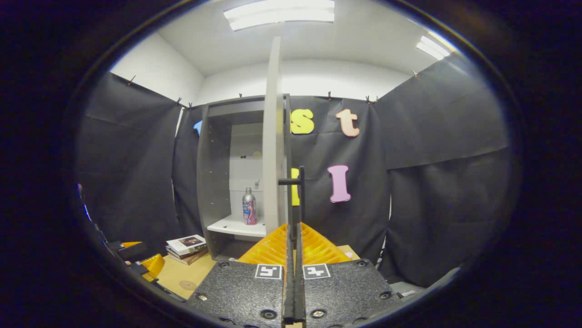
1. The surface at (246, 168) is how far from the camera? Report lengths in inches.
32.0 inches
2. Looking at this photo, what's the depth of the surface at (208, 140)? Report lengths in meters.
0.593 meters
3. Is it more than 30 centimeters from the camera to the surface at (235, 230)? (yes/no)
yes
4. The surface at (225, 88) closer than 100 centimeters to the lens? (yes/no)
no
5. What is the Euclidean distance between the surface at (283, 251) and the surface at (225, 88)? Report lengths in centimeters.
222.7 centimeters
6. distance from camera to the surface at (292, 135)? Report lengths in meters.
1.128 meters
